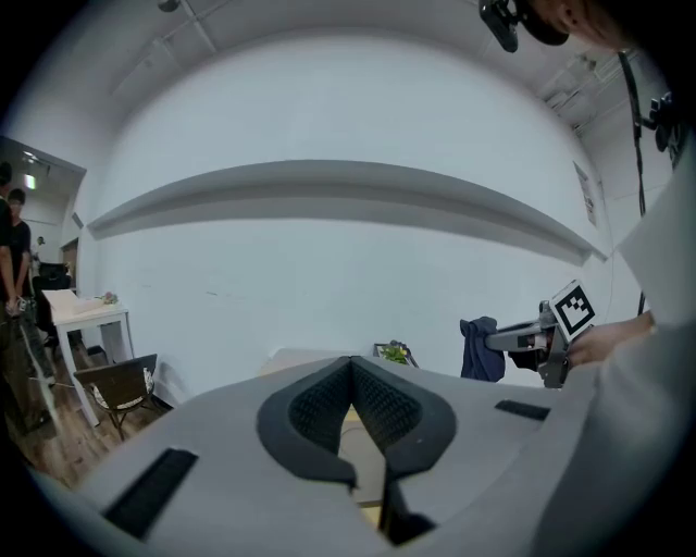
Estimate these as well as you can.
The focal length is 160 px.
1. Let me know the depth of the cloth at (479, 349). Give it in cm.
Approximately 23.7 centimeters.
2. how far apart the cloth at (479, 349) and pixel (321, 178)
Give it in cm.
Somewhere around 68.4 centimeters.
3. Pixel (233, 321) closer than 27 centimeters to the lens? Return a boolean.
false
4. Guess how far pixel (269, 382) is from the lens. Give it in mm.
Roughly 72 millimeters from the viewpoint.
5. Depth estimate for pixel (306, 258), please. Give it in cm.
It's roughly 61.7 centimeters from the lens.
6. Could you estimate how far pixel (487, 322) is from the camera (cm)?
Looks like 24.0 centimeters.
